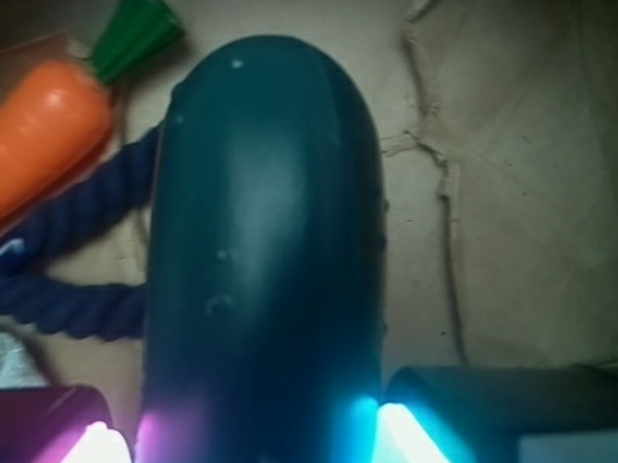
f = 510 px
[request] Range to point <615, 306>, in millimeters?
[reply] Estimated at 179 millimeters.
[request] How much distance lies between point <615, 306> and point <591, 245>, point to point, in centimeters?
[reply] 2.3 centimeters or so.
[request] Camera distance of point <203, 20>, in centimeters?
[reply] About 17.2 centimeters from the camera.
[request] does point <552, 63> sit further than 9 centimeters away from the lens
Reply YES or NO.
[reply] YES.
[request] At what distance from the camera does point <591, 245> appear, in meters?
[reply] Point <591, 245> sits about 0.178 meters away.
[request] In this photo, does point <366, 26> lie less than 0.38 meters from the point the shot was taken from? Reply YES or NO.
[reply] YES.
